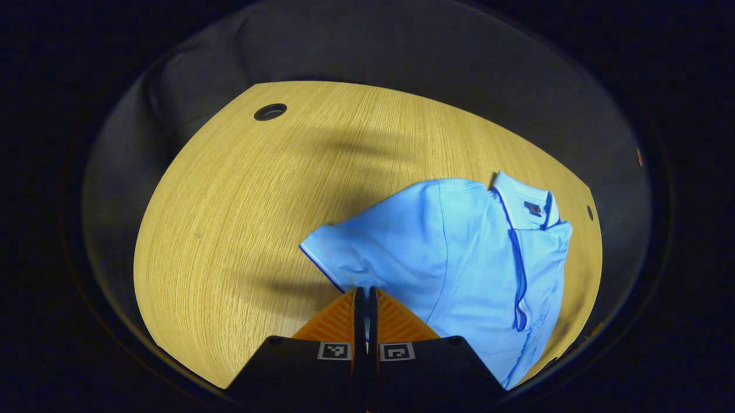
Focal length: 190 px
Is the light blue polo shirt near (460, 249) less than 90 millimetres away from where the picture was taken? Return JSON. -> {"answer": false}
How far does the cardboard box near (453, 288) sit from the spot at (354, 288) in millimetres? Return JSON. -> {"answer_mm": null}
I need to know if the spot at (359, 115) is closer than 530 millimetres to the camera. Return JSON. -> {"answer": true}
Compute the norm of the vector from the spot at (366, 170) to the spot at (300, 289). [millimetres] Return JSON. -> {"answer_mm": 171}
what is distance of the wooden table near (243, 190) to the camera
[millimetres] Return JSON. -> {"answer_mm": 196}
